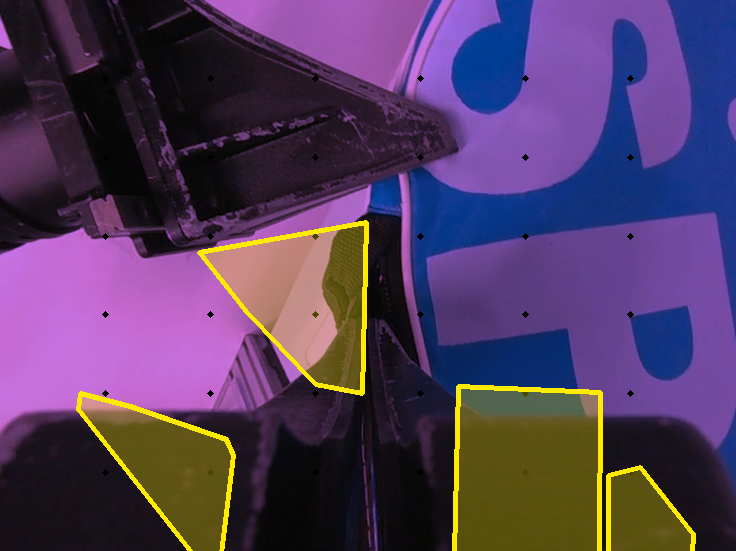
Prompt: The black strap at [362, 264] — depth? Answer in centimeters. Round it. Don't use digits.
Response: fifteen centimetres

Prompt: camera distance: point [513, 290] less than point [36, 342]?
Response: yes

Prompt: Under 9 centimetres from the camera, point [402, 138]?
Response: no

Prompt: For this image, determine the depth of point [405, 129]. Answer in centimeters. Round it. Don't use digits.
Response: fourteen centimetres

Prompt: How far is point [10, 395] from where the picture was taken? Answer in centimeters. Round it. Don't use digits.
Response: sixty-two centimetres

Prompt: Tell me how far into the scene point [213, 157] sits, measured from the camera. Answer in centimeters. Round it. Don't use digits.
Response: fourteen centimetres

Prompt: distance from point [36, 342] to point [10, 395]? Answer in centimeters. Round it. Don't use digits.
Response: nine centimetres

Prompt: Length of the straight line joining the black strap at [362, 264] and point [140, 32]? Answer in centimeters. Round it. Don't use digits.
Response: nine centimetres

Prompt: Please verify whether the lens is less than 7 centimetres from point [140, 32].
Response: no

